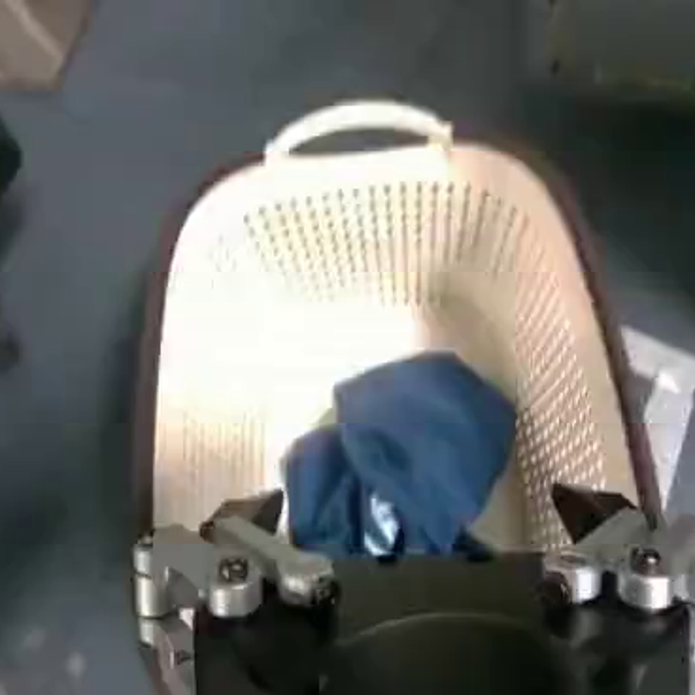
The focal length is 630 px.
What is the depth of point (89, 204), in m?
0.75
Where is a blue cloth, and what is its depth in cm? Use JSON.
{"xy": [391, 474], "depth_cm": 50.8}
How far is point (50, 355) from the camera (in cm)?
66.6
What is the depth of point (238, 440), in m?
0.53
